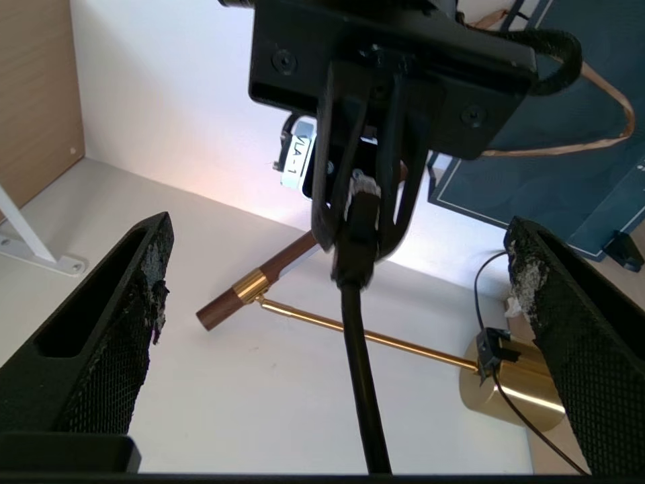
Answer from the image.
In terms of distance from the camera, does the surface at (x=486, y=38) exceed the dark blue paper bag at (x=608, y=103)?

no

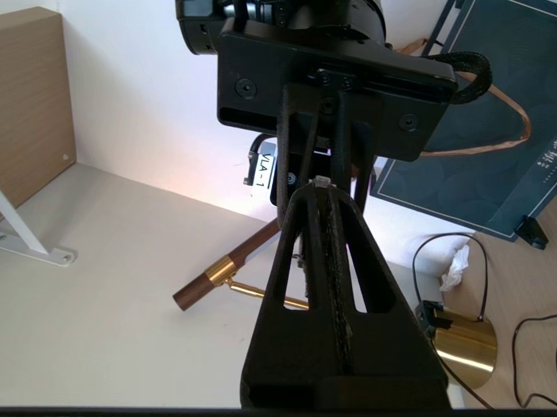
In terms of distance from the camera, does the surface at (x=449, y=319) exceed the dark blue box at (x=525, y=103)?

yes

